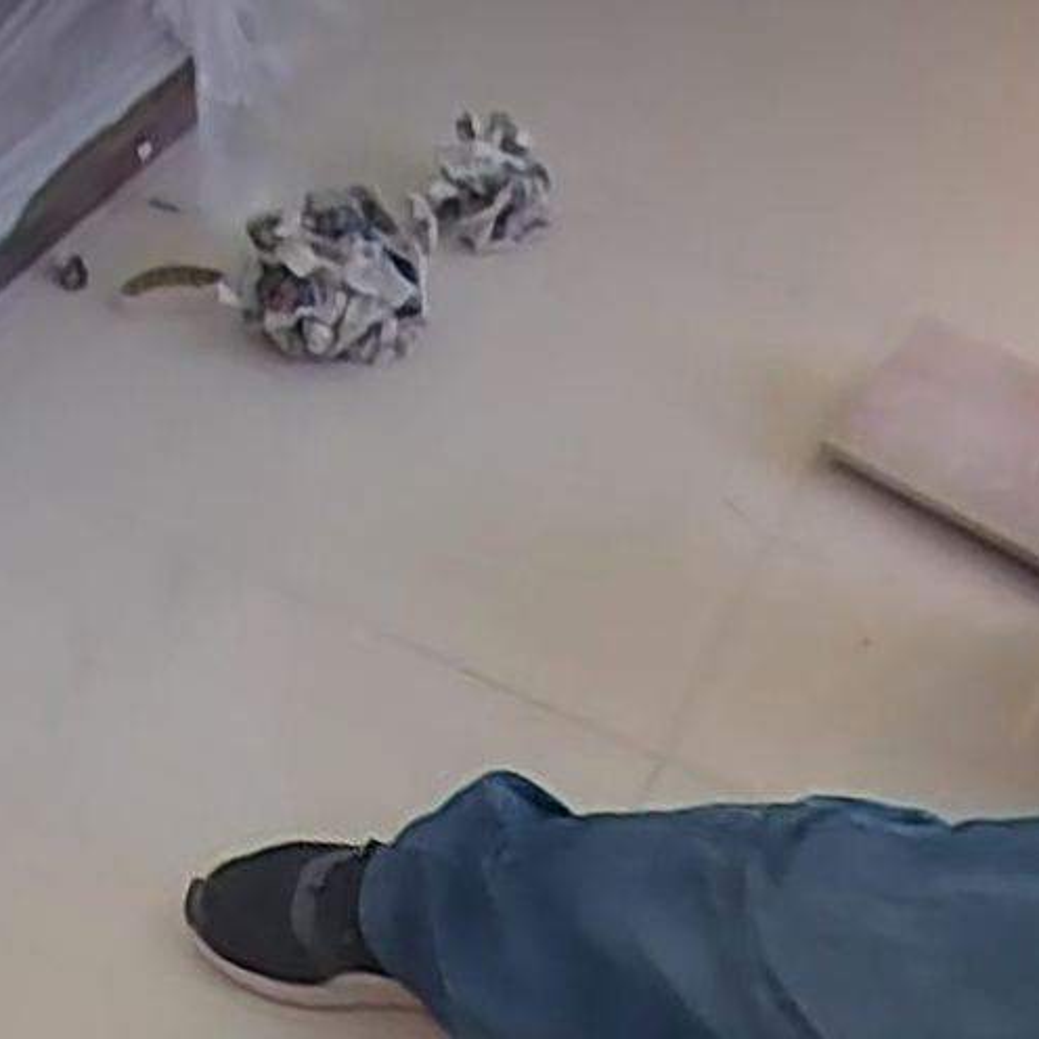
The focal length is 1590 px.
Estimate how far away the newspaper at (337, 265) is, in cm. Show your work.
Endpoints: (222, 285), (425, 285)
True size ≈ 18.9 cm
Apparent size = 425 - 222 = 203 px
Depth = focal length · true size / apparent size = 1590 · 18.9 / 203 = 148.0 cm
